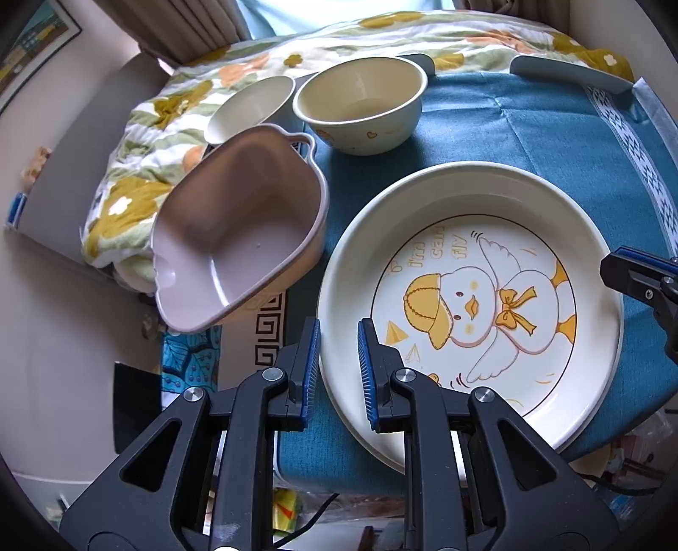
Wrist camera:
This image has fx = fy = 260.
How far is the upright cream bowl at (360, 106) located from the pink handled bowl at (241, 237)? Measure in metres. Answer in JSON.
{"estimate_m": 0.189}

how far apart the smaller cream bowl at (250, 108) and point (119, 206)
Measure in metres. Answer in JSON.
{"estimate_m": 0.571}

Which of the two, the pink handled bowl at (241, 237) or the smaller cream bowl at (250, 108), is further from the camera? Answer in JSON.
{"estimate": "smaller cream bowl"}

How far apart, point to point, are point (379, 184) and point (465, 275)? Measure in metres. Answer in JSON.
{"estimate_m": 0.111}

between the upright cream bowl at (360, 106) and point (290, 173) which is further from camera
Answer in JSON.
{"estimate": "upright cream bowl at (360, 106)"}

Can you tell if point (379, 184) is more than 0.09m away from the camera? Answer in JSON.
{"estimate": true}

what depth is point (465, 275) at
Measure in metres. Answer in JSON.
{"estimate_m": 0.149}

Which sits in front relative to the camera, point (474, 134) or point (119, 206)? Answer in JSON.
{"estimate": "point (474, 134)"}

